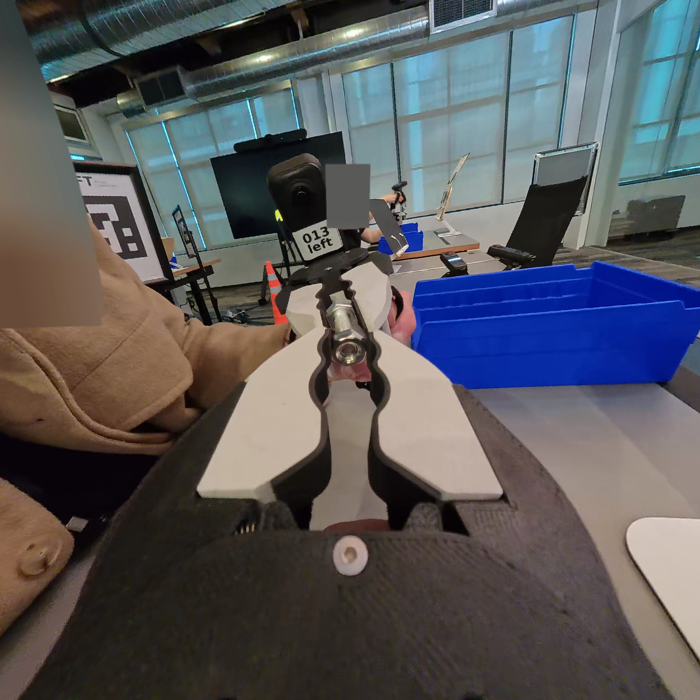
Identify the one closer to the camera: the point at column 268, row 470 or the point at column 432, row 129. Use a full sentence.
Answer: Of the point at column 268, row 470 and the point at column 432, row 129, the camera is closer to the point at column 268, row 470.
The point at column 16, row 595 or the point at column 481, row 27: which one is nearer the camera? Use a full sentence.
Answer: In this photo, of the point at column 16, row 595 and the point at column 481, row 27, the one closer to the camera is the point at column 16, row 595.
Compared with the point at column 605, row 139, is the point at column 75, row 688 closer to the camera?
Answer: Yes
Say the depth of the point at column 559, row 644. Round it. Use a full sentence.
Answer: Looking through the camera, the point at column 559, row 644 is about 4 centimetres away.
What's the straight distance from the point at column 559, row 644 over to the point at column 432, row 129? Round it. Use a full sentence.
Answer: Between the point at column 559, row 644 and the point at column 432, row 129, the distance is 553 centimetres.
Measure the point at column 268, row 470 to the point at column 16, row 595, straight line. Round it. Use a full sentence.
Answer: In the real scene, the point at column 268, row 470 and the point at column 16, row 595 are separated by 27 centimetres, point to point.
